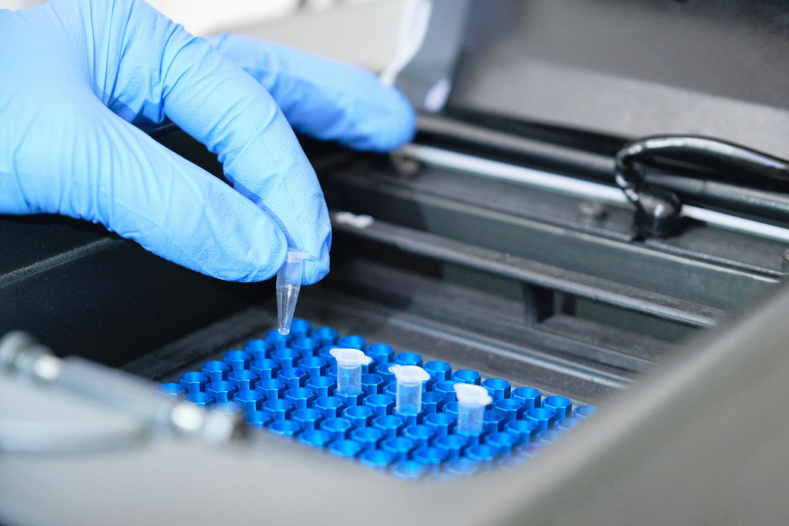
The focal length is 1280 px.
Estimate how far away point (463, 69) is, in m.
0.404
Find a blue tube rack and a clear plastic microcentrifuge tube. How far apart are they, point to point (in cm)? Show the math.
Blue tube rack: pixel (370, 417), depth ≈ 29.9 cm
Clear plastic microcentrifuge tube: pixel (289, 287), depth ≈ 32.2 cm
Offset across the image ≈ 3.7 cm
Depth offset = 32.2 - 29.9 = 2.3 cm
Straight-line distance = √(offset across the image² + depth offset²) = √(3.7² + 2.3²) = 4.4 cm
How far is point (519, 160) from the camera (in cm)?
38.5
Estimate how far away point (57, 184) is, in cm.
29.1
